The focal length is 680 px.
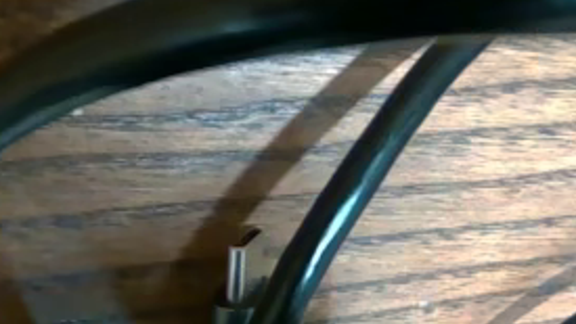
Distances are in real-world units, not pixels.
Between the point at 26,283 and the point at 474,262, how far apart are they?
65 mm

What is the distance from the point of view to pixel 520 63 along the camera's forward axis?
94mm

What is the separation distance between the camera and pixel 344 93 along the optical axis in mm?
87

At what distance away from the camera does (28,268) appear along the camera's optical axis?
8.3 cm

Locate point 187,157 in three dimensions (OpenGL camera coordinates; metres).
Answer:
(-0.012, 0.001, -0.084)

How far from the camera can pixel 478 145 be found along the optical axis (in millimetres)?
97

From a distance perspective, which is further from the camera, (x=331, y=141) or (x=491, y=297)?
(x=491, y=297)

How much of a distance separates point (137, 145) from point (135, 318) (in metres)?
0.025

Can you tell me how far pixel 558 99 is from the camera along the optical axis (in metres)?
0.098

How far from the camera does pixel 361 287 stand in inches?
3.96

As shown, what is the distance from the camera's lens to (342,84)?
0.283ft

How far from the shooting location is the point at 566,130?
0.331 ft

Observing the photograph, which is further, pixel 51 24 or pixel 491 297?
pixel 491 297

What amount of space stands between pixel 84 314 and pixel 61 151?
0.023 metres

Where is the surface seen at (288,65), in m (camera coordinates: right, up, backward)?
(0.000, 0.012, -0.083)

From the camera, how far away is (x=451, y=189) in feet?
0.323

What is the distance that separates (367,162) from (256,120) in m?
0.015

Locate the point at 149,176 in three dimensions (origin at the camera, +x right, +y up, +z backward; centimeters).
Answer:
(-1.7, -0.2, -8.3)

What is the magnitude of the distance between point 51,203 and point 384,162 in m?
0.041

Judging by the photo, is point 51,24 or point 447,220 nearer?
point 51,24
